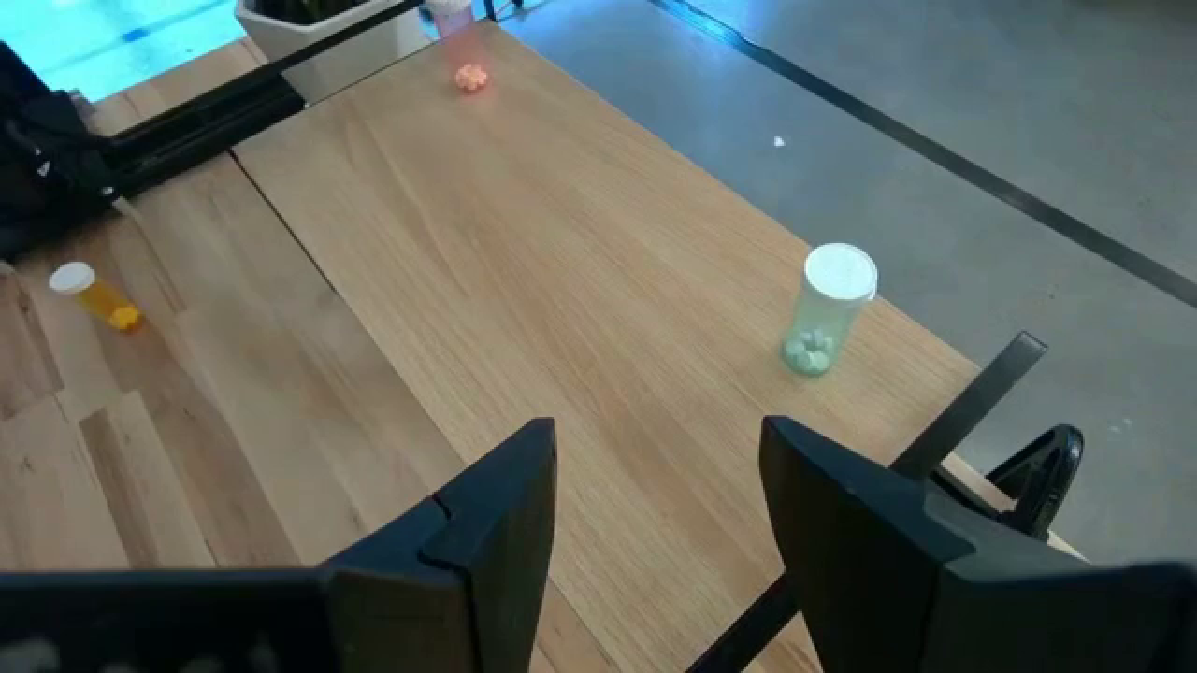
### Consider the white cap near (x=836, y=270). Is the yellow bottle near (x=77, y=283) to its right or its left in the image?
Left.

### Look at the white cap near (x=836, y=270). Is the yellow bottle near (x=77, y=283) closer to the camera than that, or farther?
Farther.

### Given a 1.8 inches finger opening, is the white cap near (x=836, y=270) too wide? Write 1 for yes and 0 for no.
0

